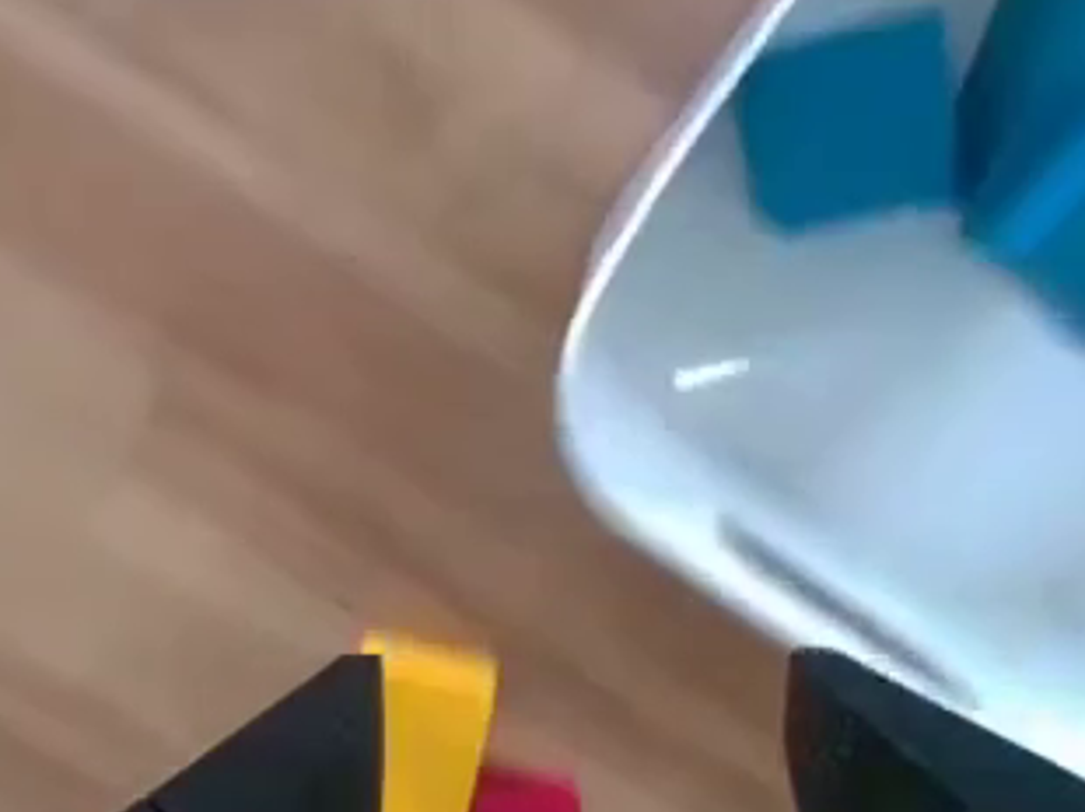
**Question:** If a caption for this image read 'the blue bar block near (845, 96) is on the right, the yellow block near (442, 680) is on the left', would the caption contain an error?
**Answer:** no

**Question:** If a robot wrongly reported which side of the blue bar block near (845, 96) the yellow block near (442, 680) is on, what did it report, left or right?
**Answer:** right

